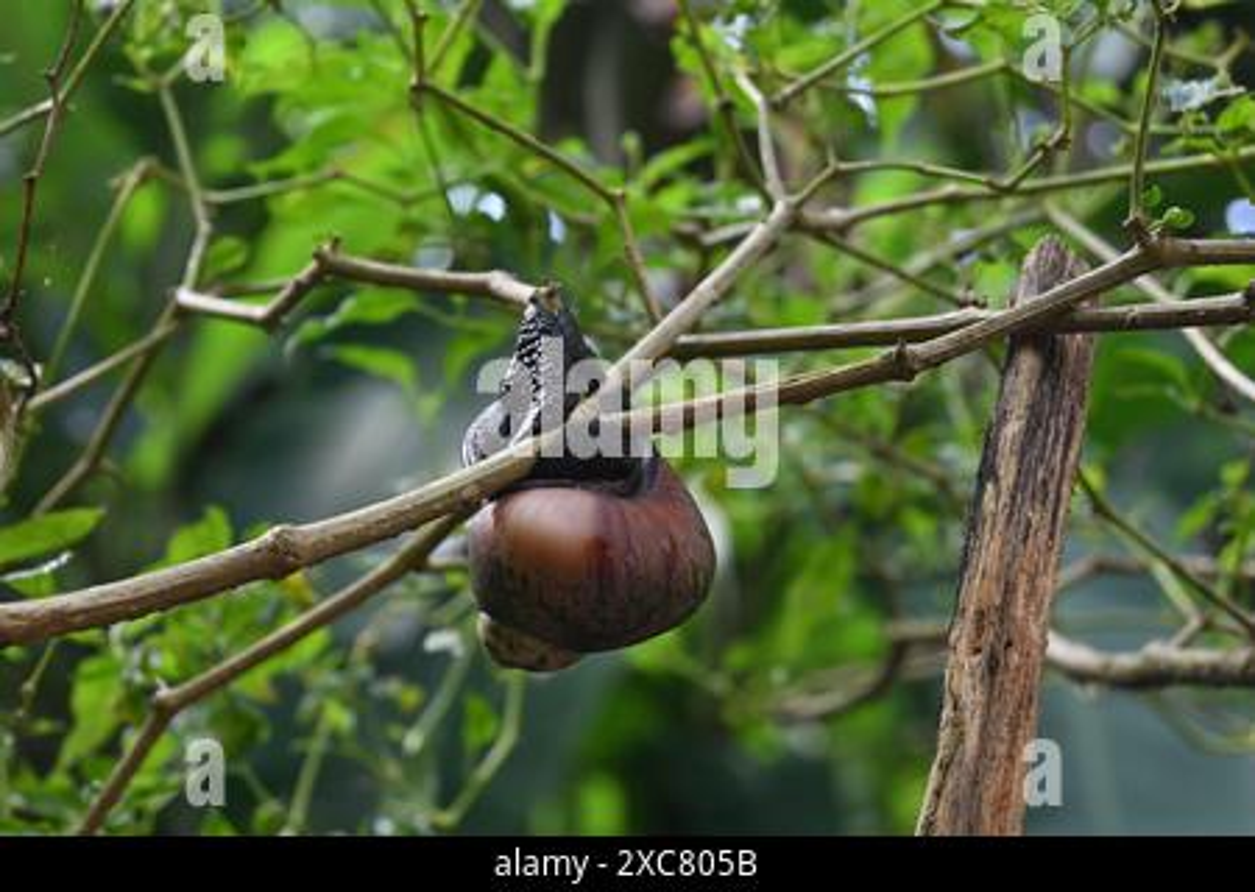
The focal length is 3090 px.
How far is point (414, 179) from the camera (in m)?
0.891
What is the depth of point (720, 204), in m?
0.889
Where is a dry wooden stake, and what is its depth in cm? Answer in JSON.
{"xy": [1008, 570], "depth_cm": 65.7}
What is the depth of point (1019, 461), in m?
0.666
